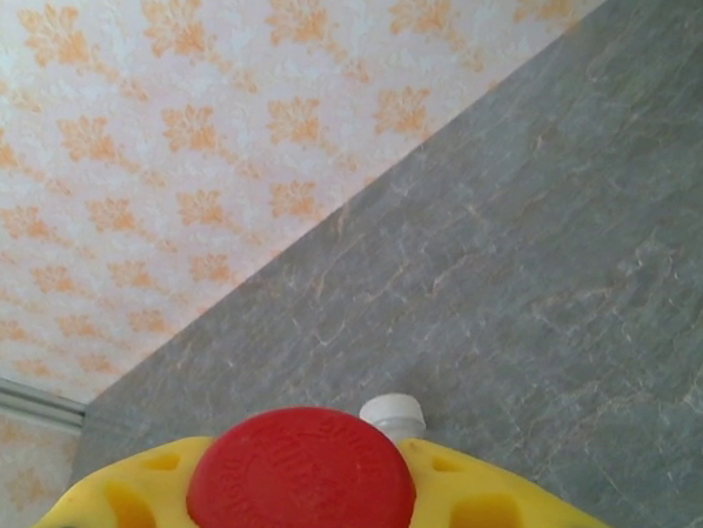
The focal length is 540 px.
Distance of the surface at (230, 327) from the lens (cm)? 59.4 cm.
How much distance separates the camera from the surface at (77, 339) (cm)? 70.6 cm.
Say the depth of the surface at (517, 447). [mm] 308 mm.
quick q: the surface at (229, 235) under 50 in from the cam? Yes.
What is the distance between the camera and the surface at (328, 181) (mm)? 530 mm.
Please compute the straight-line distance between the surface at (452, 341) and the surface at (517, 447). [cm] 8.5 cm.
